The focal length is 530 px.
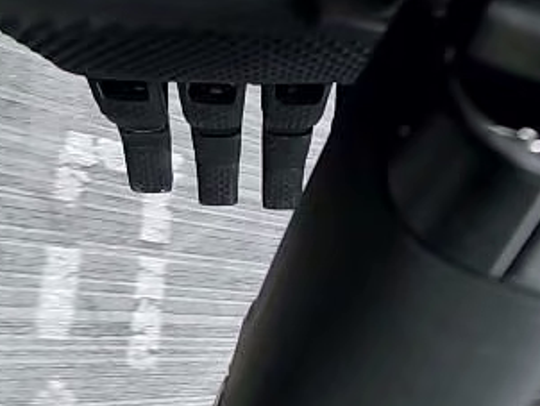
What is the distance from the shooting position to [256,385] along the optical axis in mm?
63

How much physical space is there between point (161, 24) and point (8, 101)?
0.62 metres

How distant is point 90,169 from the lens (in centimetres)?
66.0

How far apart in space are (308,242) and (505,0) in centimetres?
2.8

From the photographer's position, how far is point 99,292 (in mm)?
655

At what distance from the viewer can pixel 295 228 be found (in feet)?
0.20

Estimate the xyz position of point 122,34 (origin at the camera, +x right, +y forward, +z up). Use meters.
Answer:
(-0.021, 0.077, 0.024)

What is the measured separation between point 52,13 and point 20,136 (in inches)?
24.14

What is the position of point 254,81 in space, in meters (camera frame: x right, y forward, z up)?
(-0.003, 0.093, 0.021)

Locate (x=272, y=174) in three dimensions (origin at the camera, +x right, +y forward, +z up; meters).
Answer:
(0.001, 0.164, 0.009)

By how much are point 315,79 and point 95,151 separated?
24.45 inches

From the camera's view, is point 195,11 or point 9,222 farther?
point 9,222

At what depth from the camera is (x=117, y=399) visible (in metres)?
0.66

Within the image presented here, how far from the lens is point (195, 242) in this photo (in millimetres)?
755

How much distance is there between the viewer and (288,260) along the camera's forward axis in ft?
0.20

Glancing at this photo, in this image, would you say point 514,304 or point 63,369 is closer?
point 514,304

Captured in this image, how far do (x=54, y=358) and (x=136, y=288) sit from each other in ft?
0.43

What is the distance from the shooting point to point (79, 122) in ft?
2.15

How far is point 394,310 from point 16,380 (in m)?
0.64

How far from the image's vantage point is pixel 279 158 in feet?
0.51

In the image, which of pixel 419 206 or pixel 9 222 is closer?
pixel 419 206
